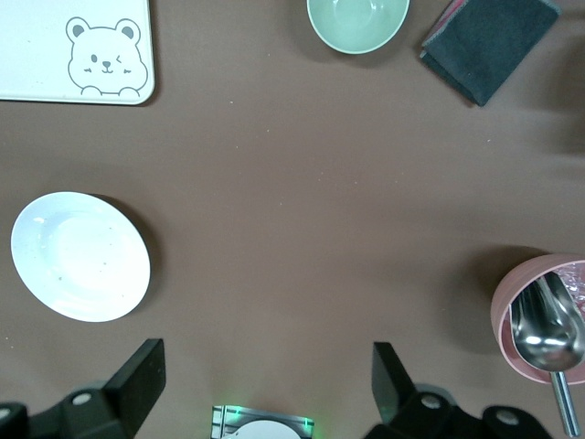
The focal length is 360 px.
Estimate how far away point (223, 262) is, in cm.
57.8
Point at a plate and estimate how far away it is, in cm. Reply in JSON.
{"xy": [79, 256], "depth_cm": 58.6}
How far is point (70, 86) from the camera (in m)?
0.505
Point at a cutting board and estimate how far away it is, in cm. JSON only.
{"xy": [68, 50], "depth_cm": 49.1}
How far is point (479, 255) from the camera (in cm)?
54.9
